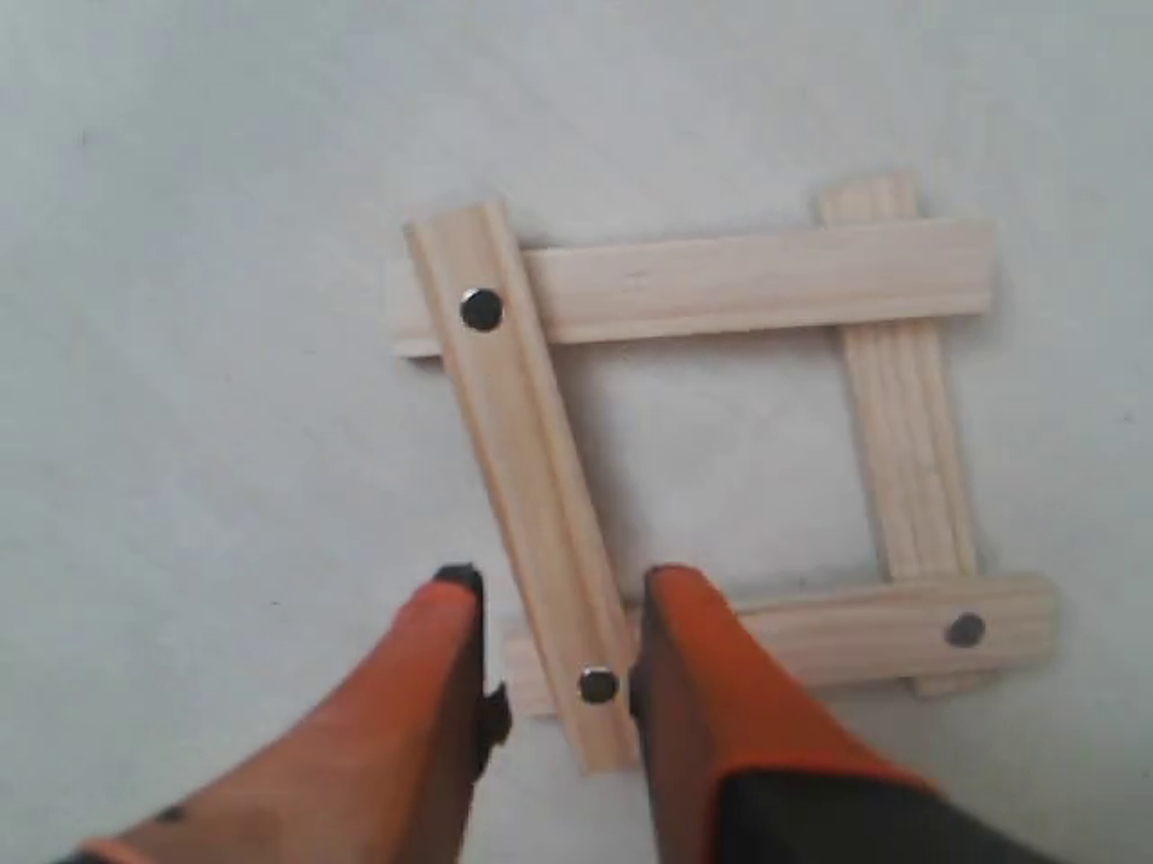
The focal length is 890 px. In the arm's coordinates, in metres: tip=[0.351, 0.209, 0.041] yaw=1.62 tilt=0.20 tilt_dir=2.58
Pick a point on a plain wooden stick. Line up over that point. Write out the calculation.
Plain wooden stick: pixel (923, 269)
Spot straight below the gripper: (541, 529)
Offset right in the picture ≈ 0.069 m
Offset up in the picture ≈ 0.047 m
Picture right, in the arm's axes = (cos(yaw), sin(yaw)) = (cos(1.62), sin(1.62)) = (-0.049, 0.999)
Picture up, in the arm's axes = (-sin(yaw), cos(yaw)) = (-0.999, -0.049)
Move = offset right × picture right + offset up × picture up = 0.069 × (-0.049, 0.999) + 0.047 × (-0.999, -0.049) = (-0.050, 0.067) m
Goal = tip + move = (0.351, 0.209) + (-0.050, 0.067) = (0.301, 0.276) m
Distance to move = √((-0.050)² + 0.067²) = 0.084 m
Lined up before moving (within 0.02 m)? 0.084 ≥ 0.02, so no
